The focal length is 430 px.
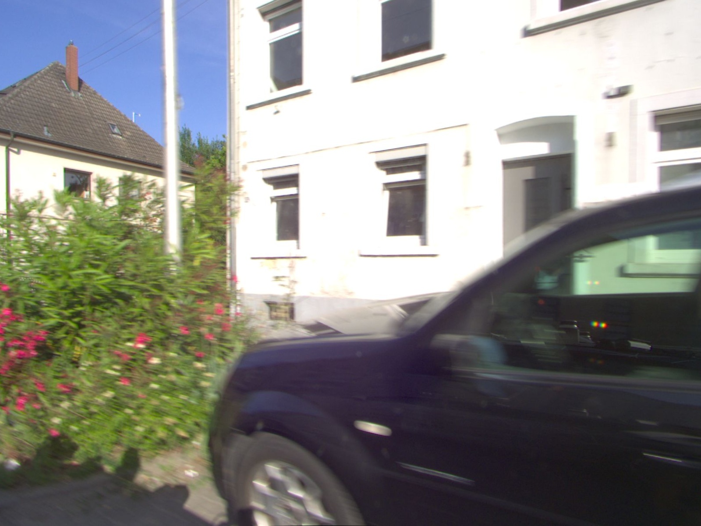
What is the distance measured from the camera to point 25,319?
3102 mm

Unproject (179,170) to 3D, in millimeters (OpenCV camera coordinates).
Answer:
(-1668, -863, 4090)

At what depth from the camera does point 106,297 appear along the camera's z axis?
12.0 ft

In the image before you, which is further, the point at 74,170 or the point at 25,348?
the point at 74,170

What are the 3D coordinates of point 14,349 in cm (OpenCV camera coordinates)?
(-255, 63, 309)

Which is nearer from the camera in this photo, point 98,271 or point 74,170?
point 98,271

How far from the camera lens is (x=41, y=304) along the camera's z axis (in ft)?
12.8

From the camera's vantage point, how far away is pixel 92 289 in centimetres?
352

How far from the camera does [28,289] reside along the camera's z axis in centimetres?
346

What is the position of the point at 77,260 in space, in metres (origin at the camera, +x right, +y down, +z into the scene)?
(-2.17, -0.02, 3.28)

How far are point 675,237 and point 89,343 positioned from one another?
3805 millimetres

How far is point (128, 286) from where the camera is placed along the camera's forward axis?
3.57 metres

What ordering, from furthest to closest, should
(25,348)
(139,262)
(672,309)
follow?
(139,262), (25,348), (672,309)

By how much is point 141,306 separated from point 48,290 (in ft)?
3.10

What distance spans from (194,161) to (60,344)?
6.93 ft

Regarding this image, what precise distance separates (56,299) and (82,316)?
2.90 ft

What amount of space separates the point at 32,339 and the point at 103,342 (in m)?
0.59

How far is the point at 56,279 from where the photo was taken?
329cm

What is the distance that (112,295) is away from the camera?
3625 millimetres

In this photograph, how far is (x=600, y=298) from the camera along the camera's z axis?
1.38 meters

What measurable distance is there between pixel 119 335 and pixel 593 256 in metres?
3.52

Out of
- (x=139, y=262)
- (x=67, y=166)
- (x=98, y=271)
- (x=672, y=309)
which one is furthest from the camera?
(x=67, y=166)

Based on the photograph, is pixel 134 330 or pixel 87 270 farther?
pixel 134 330
